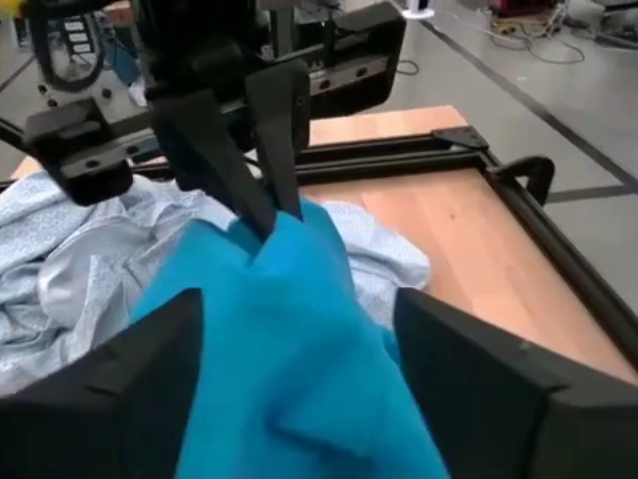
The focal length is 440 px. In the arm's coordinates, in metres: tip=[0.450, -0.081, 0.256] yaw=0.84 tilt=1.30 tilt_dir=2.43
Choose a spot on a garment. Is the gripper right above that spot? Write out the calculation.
Garment: pixel (287, 346)
Spot straight below the gripper: (308, 429)
Gap right in the image ≈ -0.005 m
Gap up in the image ≈ 0.017 m
Image right, in the arm's axes = (cos(yaw), sin(yaw)) = (cos(0.84), sin(0.84)) = (0.667, 0.745)
Image up, in the arm's axes = (-sin(yaw), cos(yaw)) = (-0.745, 0.667)
Move = gap right × image right + gap up × image up = -0.005 × (0.667, 0.745) + 0.017 × (-0.745, 0.667) = (-0.016, 0.008) m
New position = tip + move = (0.450, -0.081) + (-0.016, 0.008) = (0.434, -0.073) m
Length of the move = √((-0.016)² + 0.008²) = 0.018 m
Lined up (within 0.02 m)? 0.018 < 0.02, so yes
